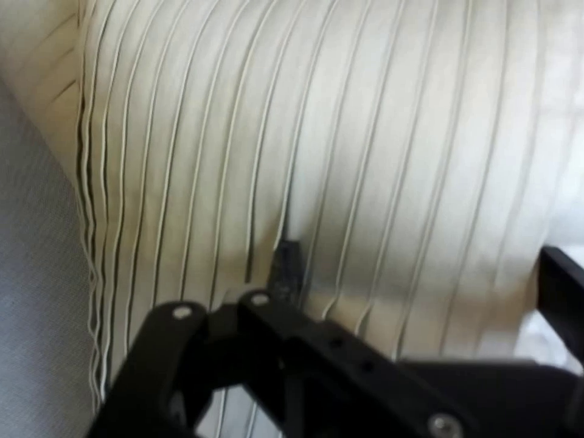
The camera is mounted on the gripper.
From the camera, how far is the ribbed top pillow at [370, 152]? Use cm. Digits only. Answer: 15.0
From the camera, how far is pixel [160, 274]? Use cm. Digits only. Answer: 18.4
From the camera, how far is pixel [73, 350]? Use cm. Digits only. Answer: 34.6
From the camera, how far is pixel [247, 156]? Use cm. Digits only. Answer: 16.3
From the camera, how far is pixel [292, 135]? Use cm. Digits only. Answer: 15.7
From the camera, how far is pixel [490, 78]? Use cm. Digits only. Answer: 14.3
